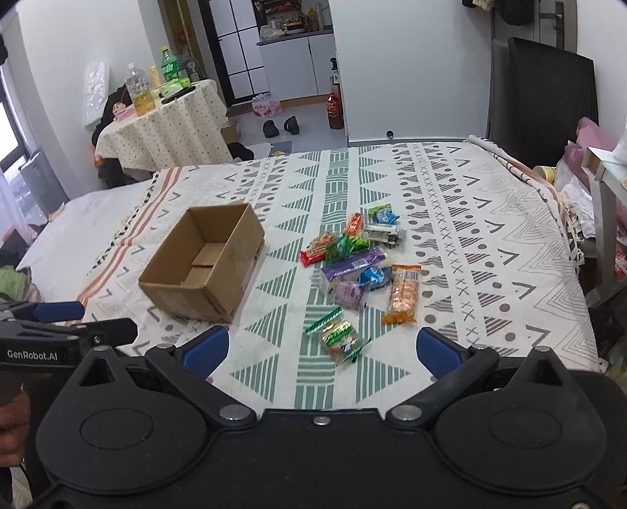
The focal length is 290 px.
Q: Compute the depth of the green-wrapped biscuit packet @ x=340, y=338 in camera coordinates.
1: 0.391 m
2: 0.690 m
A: 1
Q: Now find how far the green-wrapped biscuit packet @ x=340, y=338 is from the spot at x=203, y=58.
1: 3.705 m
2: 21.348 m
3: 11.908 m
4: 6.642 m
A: 1
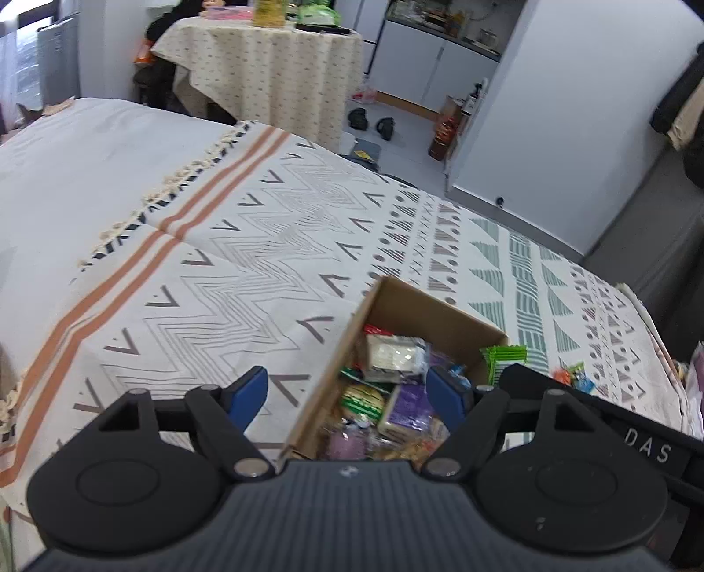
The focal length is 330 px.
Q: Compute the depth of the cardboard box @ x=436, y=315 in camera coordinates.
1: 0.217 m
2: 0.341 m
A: 2
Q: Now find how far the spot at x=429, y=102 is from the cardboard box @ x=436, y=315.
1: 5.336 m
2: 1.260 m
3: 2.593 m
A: 3
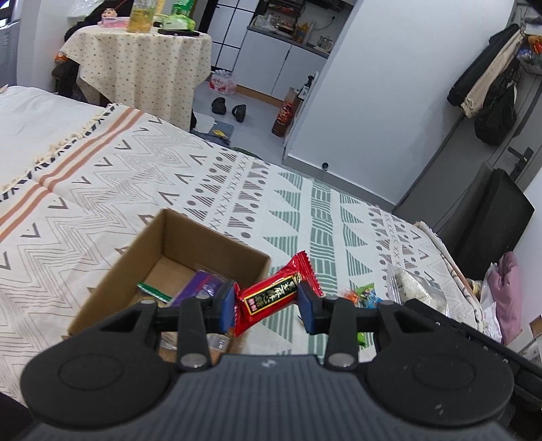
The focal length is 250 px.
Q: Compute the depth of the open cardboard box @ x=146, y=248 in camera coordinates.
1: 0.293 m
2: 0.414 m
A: 1
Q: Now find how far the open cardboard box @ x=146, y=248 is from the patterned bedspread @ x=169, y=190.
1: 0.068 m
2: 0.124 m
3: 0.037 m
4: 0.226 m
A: 4
